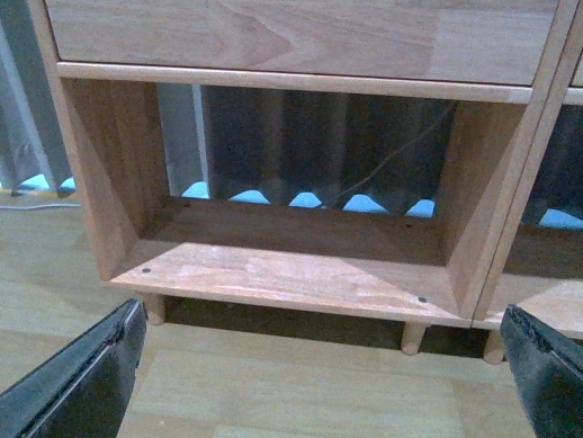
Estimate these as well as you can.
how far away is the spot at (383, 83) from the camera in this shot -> About 19.4 inches.
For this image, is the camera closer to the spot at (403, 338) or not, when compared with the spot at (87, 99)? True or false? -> False.
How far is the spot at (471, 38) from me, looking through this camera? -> Looks like 18.3 inches.
